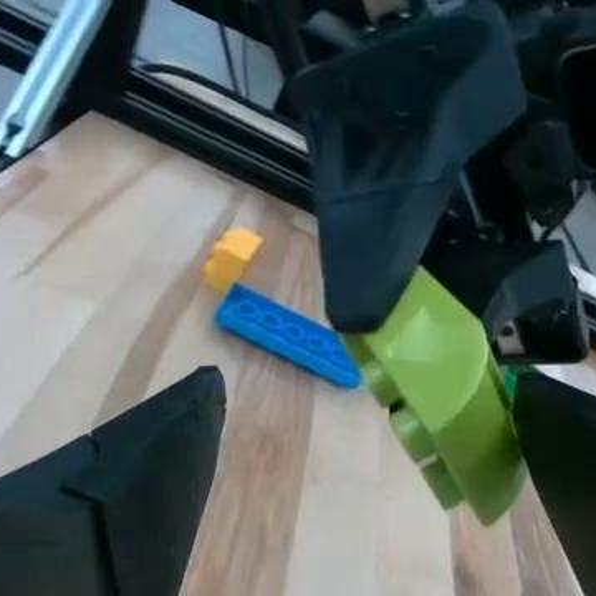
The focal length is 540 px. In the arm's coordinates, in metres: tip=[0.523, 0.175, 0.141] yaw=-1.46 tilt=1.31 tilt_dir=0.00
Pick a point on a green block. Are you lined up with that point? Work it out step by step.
Green block: at (444, 398)
Where the gripper would land if lowered straight down: (371, 392)
Gap right in the picture ≈ 0.007 m
Gap up in the picture ≈ -0.010 m
Picture right, in the arm's axes = (cos(yaw), sin(yaw)) = (cos(-1.46), sin(-1.46)) = (0.111, -0.994)
Picture up, in the arm's axes = (-sin(yaw), cos(yaw)) = (0.994, 0.111)
Move = gap right * picture right + gap up * picture up = 0.007 * (0.111, -0.994) + (-0.010) * (0.994, 0.111) = (-0.009, -0.008) m
Target = tip + move = (0.523, 0.175) + (-0.009, -0.008) = (0.514, 0.167) m
Length of the move = sqrt((-0.009)^2 + (-0.008)^2) = 0.012 m
Lined up (within 0.02 m)? 0.012 < 0.02, so yes
